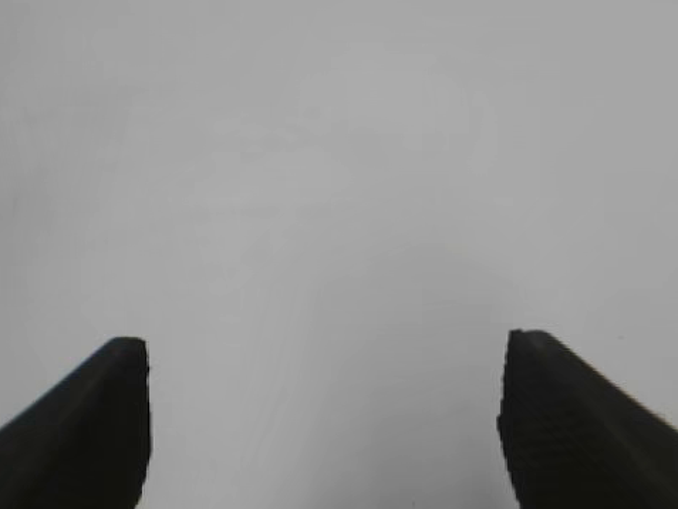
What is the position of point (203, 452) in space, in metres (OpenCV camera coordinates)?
(-0.067, 0.099, 0.351)

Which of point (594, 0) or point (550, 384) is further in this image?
point (594, 0)

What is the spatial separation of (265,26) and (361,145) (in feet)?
0.493

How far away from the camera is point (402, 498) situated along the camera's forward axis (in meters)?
0.333

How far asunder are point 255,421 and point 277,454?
0.021 meters

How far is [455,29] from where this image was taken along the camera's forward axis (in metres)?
0.530

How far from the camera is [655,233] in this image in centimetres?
41.4

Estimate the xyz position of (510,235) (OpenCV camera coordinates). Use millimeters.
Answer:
(103, -12, 418)

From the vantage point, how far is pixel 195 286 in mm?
408

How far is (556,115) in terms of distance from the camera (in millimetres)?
473

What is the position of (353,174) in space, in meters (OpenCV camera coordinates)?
(0.009, -0.052, 0.452)

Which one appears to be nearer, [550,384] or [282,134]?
[550,384]

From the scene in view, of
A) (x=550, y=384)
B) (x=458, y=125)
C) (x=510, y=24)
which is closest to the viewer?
(x=550, y=384)

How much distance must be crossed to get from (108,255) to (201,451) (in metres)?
0.141

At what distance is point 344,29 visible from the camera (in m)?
0.538

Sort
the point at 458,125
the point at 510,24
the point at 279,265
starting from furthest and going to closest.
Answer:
1. the point at 510,24
2. the point at 458,125
3. the point at 279,265

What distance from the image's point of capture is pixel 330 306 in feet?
1.297

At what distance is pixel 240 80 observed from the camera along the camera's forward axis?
0.509m

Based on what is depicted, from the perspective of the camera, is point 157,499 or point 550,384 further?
point 157,499

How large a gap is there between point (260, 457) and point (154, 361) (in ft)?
0.268

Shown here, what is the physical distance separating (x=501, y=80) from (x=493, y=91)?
0.52 inches

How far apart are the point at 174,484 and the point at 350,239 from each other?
169 millimetres

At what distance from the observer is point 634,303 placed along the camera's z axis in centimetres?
38.8
